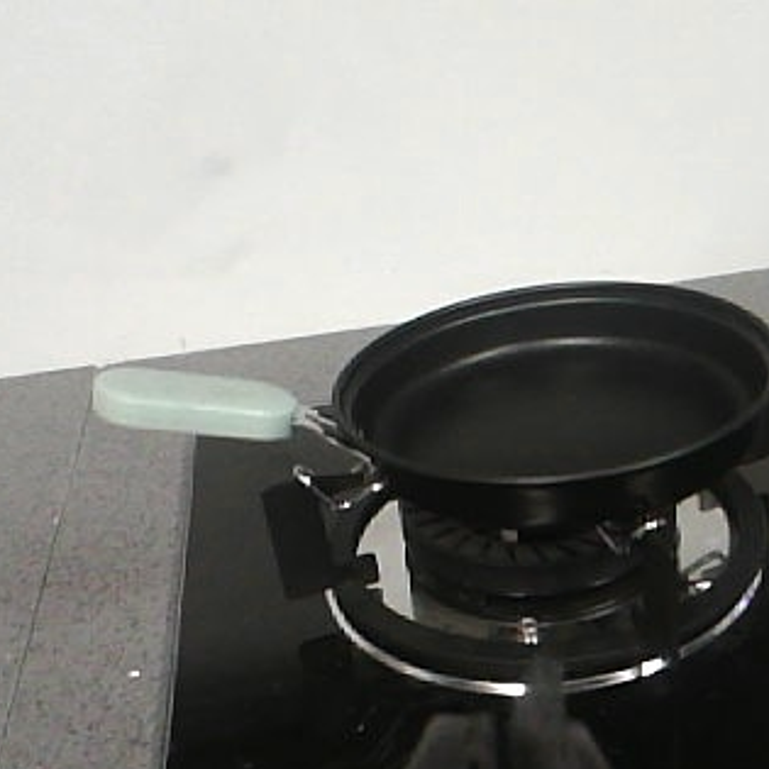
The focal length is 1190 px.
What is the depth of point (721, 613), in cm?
43.9
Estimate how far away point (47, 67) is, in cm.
60.2
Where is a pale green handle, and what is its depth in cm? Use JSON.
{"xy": [135, 396], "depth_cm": 38.4}
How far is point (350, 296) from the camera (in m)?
0.702
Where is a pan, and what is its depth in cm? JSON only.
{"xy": [548, 408], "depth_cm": 47.4}
